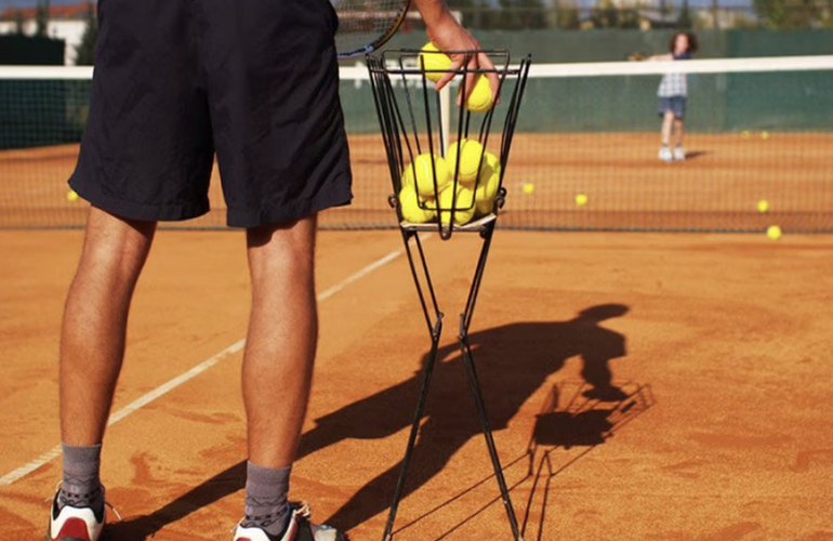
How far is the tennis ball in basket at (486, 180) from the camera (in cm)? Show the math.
Opposite edges: (495, 154), (480, 216)
True size ≈ 15.2 cm
Apparent size = √((495 − 480)² + (216 − 154)²) = 64 px
Focal length ≈ 1250 px
Distance = focal length × true size ÷ apparent size = 1250 × 15.2 ÷ 64 = 296.9 cm
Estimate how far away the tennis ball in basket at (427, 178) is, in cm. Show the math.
Opposite edges: (444, 159), (418, 195)
True size ≈ 10.4 cm
Apparent size = √((444 − 418)² + (195 − 159)²) = 44 px
Distance = focal length × true size ÷ apparent size = 1250 × 10.4 ÷ 44 = 295.5 cm
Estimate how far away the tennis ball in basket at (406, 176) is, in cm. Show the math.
Opposite edges: (407, 164), (407, 186)
True size ≈ 5.3 cm
Apparent size = 186 − 164 = 22 px
Distance = focal length × true size ÷ apparent size = 1250 × 5.3 ÷ 22 = 301.1 cm
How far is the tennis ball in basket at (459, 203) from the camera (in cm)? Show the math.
Opposite edges: (455, 182), (455, 225)
True size ≈ 10.2 cm
Apparent size = 225 − 182 = 43 px
Distance = focal length × true size ÷ apparent size = 1250 × 10.2 ÷ 43 = 296.5 cm
